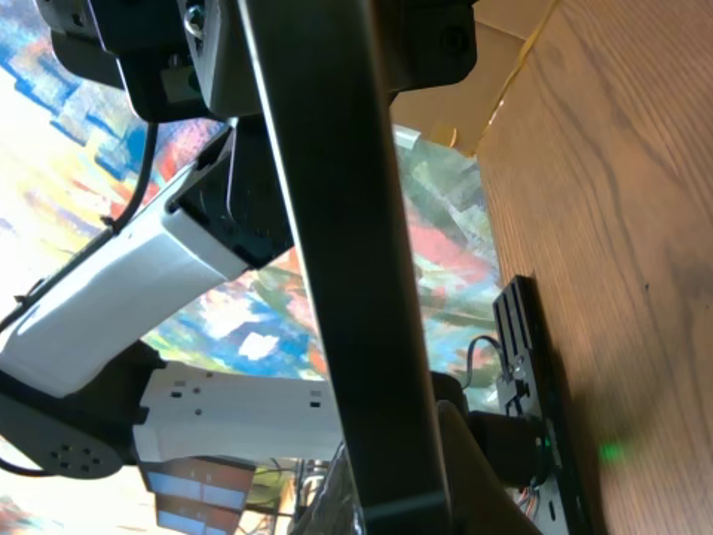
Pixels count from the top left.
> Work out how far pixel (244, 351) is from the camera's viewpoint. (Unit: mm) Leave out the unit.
1405
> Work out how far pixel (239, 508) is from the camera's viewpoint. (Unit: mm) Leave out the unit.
1915
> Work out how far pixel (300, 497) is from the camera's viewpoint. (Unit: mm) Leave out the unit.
1543
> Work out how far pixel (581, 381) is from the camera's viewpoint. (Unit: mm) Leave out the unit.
432
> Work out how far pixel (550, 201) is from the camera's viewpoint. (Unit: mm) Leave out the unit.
561
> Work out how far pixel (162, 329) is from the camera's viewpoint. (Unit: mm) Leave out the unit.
1365
